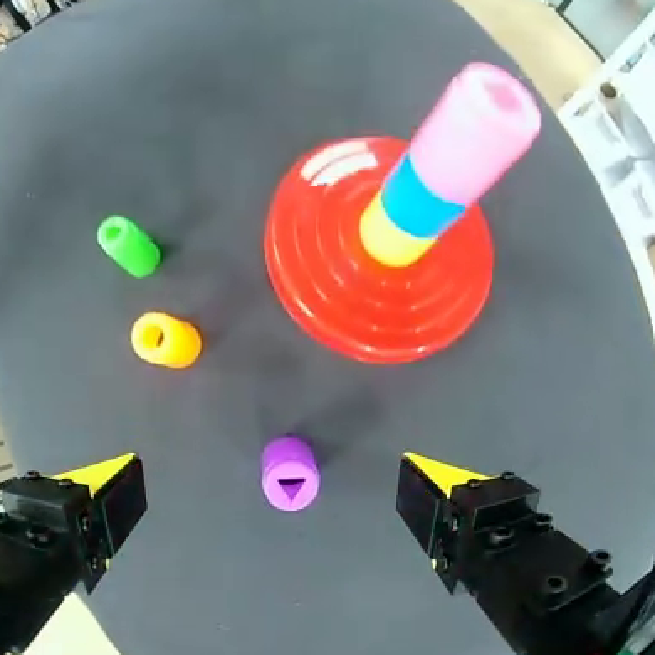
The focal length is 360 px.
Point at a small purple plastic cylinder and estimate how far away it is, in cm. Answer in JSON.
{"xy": [291, 474], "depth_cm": 17.5}
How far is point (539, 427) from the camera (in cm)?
22.9
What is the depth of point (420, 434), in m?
0.229
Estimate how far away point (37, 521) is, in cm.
5.6
